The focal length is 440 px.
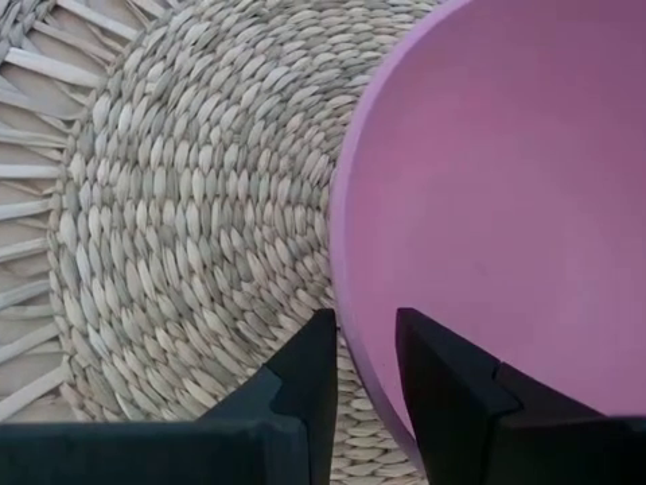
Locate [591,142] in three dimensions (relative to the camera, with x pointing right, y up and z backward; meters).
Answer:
(0.097, 0.036, -0.157)

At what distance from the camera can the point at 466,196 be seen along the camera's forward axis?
6.47 inches

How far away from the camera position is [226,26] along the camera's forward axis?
179 mm

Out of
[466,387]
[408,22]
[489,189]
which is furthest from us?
[408,22]

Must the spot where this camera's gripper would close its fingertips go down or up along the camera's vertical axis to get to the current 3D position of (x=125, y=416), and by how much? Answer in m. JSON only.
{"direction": "down", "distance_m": 0.038}

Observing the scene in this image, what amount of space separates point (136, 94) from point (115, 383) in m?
0.10

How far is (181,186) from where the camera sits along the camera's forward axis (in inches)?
6.40

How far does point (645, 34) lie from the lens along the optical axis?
0.14 metres

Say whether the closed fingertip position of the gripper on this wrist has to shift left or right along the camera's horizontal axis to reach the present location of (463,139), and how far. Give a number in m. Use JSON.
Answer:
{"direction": "right", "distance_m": 0.041}

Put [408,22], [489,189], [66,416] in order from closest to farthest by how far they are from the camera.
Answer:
[66,416], [489,189], [408,22]

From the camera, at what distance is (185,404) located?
14.8 centimetres

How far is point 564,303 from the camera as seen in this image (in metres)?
0.16

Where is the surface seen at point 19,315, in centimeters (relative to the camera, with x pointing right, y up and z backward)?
(-10.1, -2.4, -14.3)

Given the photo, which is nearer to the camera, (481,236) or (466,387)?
(466,387)

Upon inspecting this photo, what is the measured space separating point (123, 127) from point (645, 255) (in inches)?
7.79

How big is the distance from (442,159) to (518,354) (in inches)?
2.95

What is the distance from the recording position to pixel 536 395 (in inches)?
2.48

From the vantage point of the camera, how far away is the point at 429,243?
0.526ft

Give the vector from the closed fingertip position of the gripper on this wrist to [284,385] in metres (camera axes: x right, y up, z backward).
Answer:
(-0.016, -0.002, 0.042)

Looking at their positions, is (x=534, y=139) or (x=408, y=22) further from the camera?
(x=408, y=22)

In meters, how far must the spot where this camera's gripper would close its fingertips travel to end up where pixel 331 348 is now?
0.03

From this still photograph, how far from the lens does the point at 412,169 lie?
15.3cm

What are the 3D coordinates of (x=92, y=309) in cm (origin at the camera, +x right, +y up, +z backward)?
(-7.9, -2.3, -14.8)

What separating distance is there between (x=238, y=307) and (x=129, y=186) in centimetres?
6.0

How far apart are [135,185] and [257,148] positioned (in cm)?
4.7

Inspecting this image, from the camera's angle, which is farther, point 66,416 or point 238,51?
point 238,51

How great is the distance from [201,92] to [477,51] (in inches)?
4.03
